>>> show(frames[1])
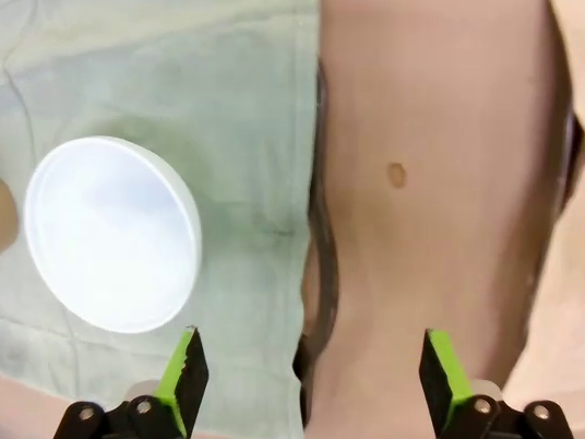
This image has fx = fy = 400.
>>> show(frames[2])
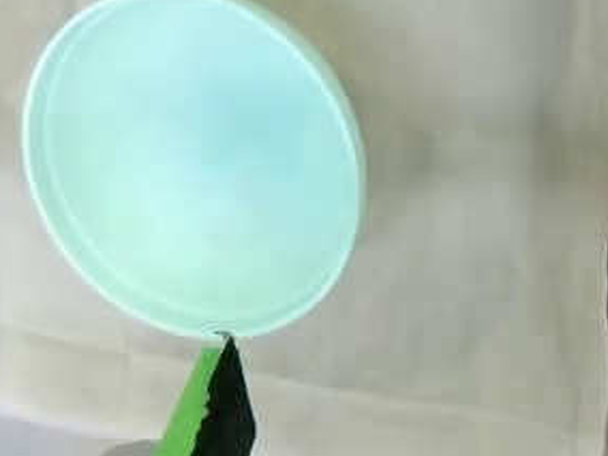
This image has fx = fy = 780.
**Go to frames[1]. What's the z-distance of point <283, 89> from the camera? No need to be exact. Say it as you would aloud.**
nineteen centimetres

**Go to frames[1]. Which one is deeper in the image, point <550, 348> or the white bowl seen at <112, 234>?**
point <550, 348>

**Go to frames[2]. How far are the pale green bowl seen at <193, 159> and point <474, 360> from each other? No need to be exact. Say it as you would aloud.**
thirteen centimetres

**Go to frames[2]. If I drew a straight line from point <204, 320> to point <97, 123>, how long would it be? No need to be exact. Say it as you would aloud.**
seven centimetres

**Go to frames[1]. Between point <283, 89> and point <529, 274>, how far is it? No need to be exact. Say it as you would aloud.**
twenty centimetres

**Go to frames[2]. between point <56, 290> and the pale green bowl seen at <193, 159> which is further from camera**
point <56, 290>

